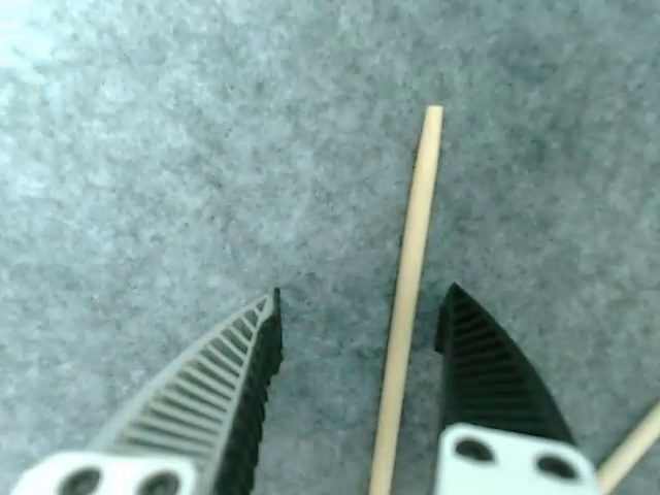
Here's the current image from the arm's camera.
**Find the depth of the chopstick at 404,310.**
Maybe 12.7 centimeters.

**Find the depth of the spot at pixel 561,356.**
Maybe 13.9 centimeters.

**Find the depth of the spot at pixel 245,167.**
Maybe 11.8 centimeters.

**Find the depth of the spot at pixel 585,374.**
Maybe 14.2 centimeters.

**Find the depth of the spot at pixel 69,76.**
Maybe 10.9 centimeters.

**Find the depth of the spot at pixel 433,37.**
Maybe 11.2 centimeters.

